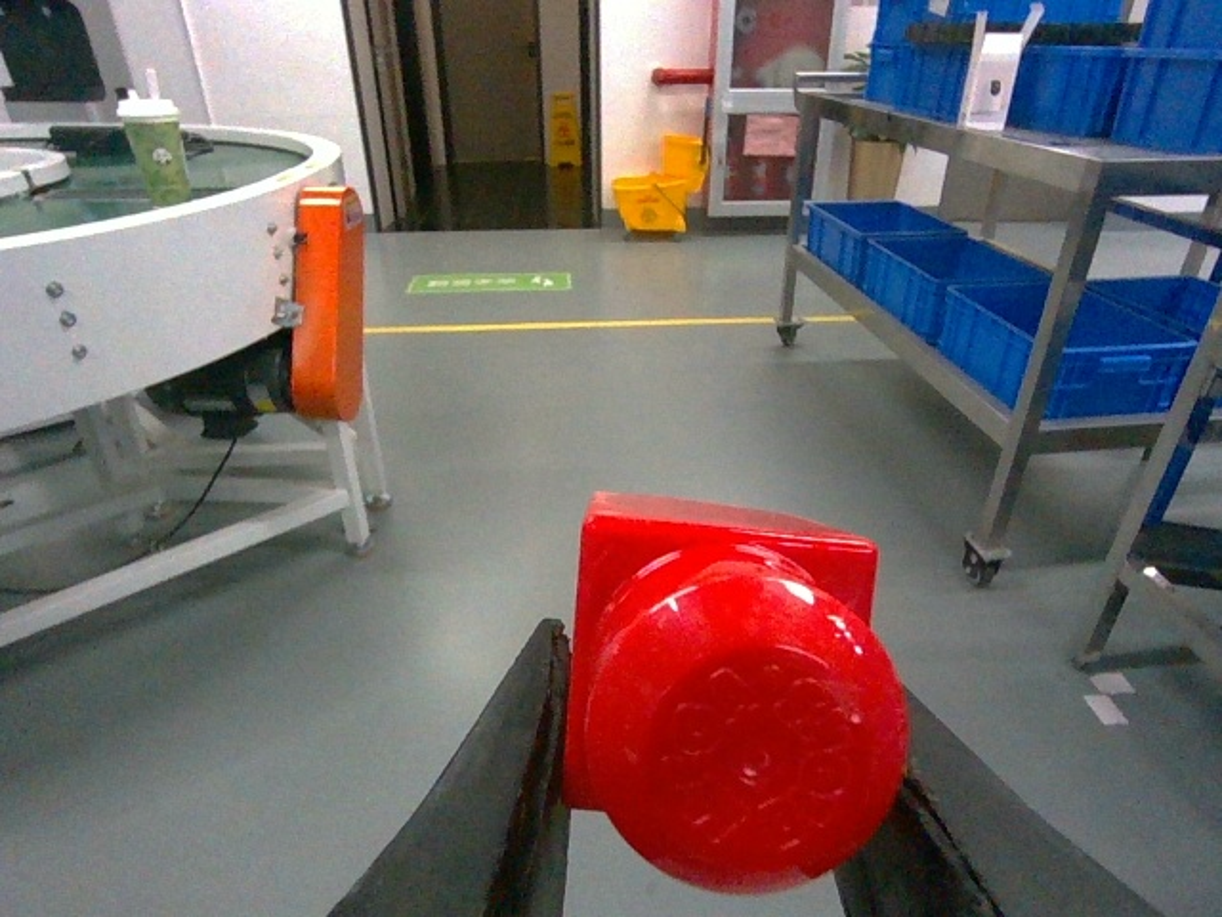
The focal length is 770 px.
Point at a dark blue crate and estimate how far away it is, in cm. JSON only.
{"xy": [1121, 362], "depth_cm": 151.8}
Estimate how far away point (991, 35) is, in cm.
169.8
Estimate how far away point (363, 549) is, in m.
1.834
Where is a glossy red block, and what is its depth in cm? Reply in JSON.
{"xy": [736, 736], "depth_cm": 6.2}
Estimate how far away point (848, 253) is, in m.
2.378
